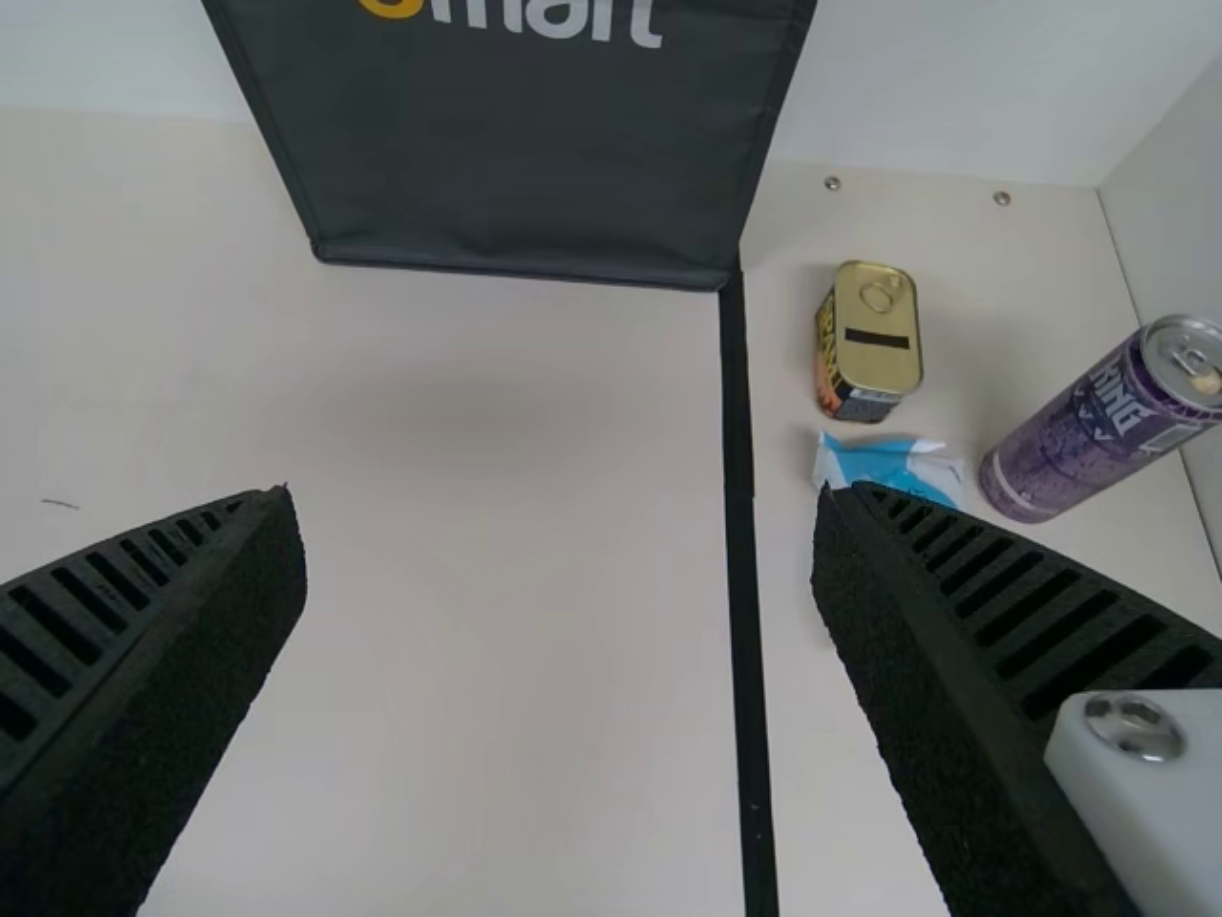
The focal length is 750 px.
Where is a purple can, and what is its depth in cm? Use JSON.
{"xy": [1152, 392], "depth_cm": 35.3}
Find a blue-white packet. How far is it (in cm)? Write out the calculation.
Pixel: (913, 467)
Endpoints: (818, 455), (965, 477)
Size in the image = √((965 − 818)² + (477 − 455)²) = 149 px
True size ≈ 8.5 cm
Depth = focal length × true size ÷ size in the image = 750 × 8.5 ÷ 149 = 42.8 cm
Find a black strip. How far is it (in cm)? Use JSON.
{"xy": [736, 390], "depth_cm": 50.5}
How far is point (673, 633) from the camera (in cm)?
43.2
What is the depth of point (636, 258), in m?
0.516
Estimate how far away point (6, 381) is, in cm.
47.0
